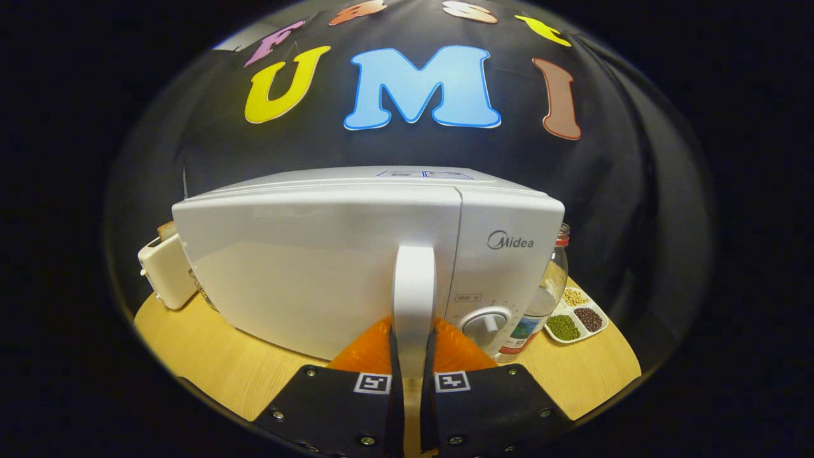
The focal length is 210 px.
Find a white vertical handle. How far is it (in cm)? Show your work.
Pixel: (414, 272)
Edges: (392, 311), (434, 314)
Span in the image = √((434 − 392)² + (314 − 311)²) = 42 px
Actual span ≈ 2.1 cm
Distance from the camera = focal length × actual span ÷ span in the image = 210 × 2.1 ÷ 42 = 10.5 cm
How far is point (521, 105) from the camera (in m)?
0.326
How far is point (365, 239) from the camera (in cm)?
11.3
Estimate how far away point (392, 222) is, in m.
0.108
